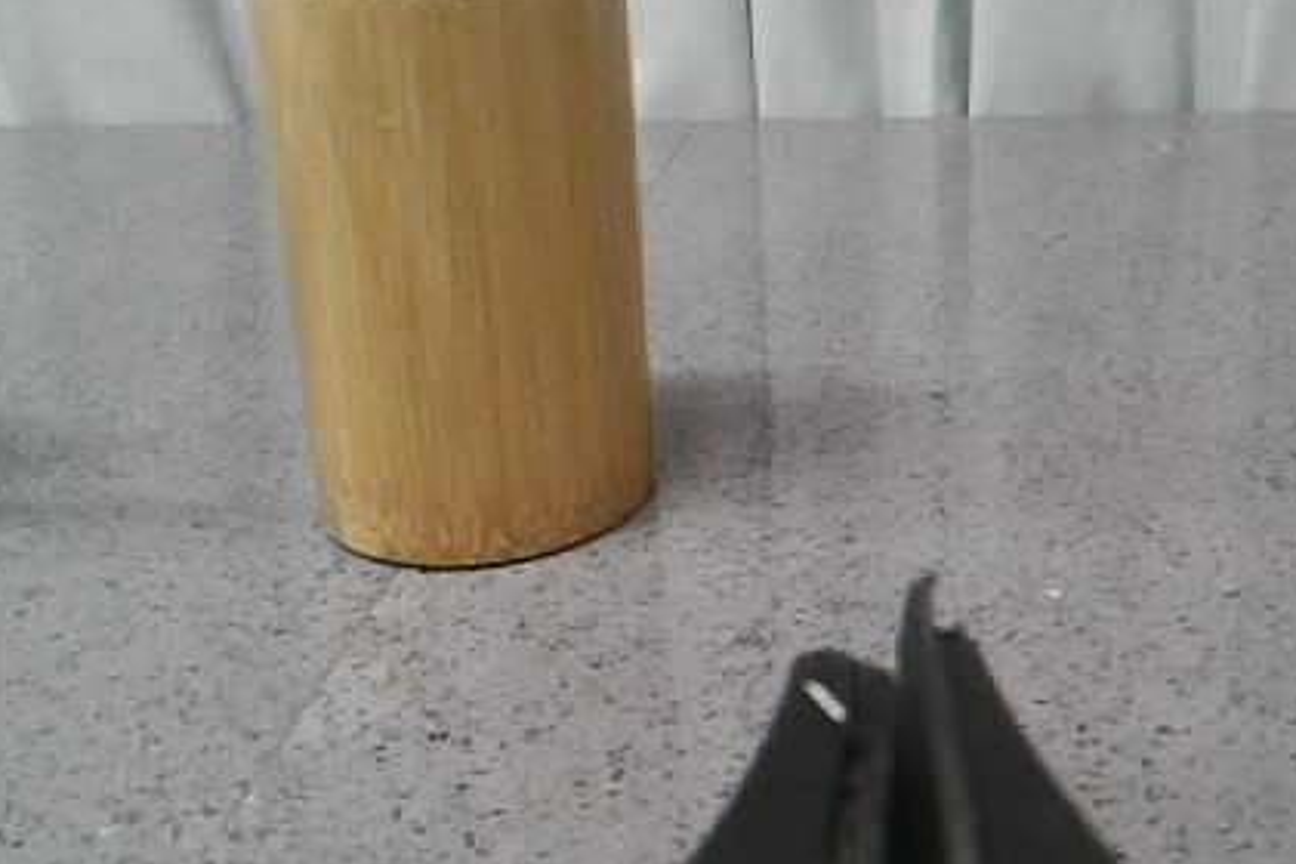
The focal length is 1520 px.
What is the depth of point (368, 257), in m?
0.321
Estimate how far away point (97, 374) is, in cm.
47.1
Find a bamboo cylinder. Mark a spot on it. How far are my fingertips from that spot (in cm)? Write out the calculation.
Where the fingertips would meet: at (899, 760), depth ≈ 11.7 cm
Bamboo cylinder: at (458, 248), depth ≈ 32.1 cm
Ahead = object depth − fingertip depth = 32.1 − 11.7 = 20.4 cm
Right of the fingertips ≈ -8.8 cm
Down from the fingertips ≈ -5.2 cm
Distance = √(ahead² + right² + down²) = √(20.4² + (-8.8)² + (-5.2)²) = 22.8 cm
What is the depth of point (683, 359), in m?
0.470
